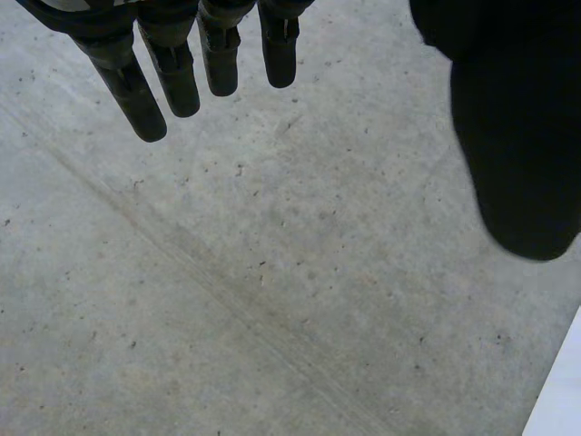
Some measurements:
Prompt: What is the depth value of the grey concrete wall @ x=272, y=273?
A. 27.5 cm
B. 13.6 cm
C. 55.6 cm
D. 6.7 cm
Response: C.

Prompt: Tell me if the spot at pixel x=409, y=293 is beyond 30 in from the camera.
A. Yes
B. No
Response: B.

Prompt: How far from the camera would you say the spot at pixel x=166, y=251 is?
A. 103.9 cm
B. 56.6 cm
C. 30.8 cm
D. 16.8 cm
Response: B.

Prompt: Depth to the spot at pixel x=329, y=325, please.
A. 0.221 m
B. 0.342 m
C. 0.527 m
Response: C.

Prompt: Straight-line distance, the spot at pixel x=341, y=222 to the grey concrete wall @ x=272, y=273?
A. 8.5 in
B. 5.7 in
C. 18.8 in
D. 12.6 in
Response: B.

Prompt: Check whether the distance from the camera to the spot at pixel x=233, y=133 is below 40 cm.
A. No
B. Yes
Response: A.

